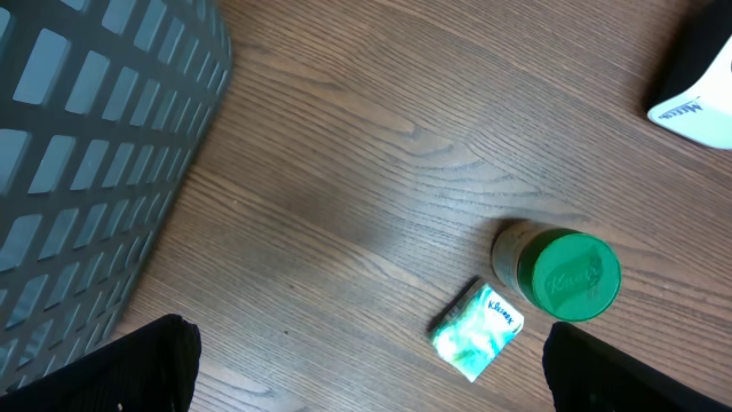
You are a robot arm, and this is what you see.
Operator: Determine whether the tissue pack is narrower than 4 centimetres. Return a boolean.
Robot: false
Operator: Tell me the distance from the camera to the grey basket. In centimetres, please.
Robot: Roughly 16.7 centimetres from the viewpoint.
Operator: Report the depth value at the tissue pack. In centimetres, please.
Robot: About 32.1 centimetres from the camera.
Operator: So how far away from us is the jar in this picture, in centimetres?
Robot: Somewhere near 26.4 centimetres.
